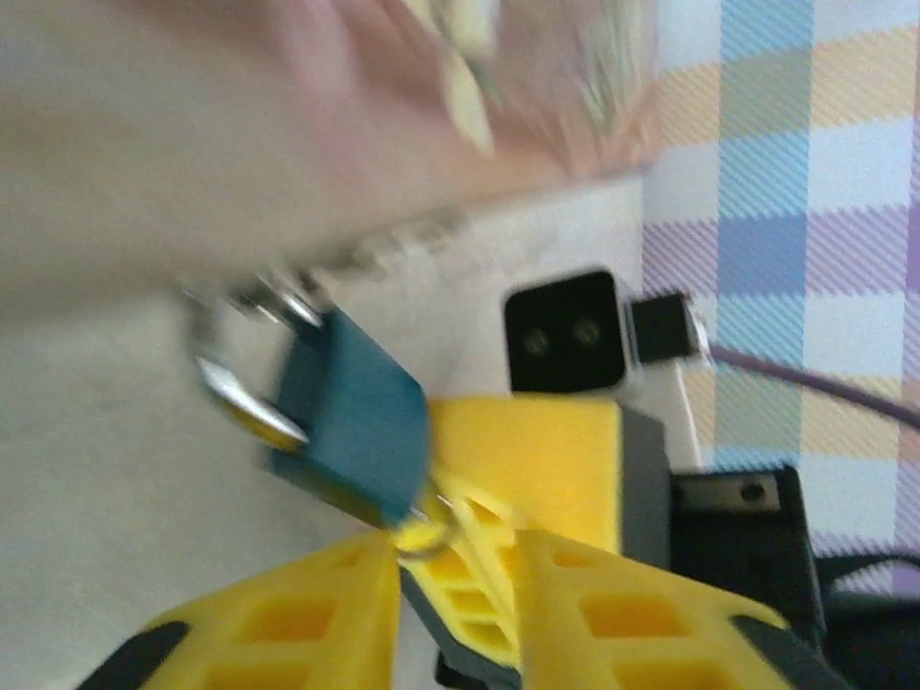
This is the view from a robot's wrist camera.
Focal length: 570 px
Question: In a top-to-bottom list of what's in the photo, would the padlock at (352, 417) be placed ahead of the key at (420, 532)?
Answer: Yes.

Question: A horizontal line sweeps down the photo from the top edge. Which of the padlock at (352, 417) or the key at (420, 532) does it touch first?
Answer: The padlock.

